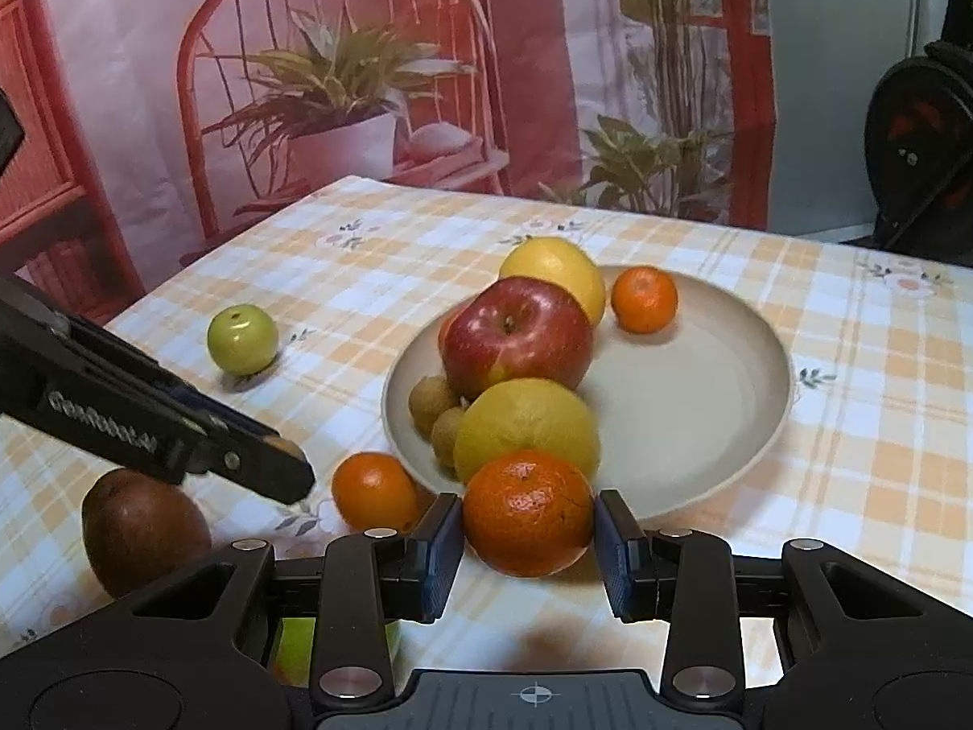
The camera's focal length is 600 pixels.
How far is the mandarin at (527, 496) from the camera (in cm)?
14.4
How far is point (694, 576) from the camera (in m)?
0.083
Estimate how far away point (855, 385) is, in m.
0.281
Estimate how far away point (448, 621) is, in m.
0.212
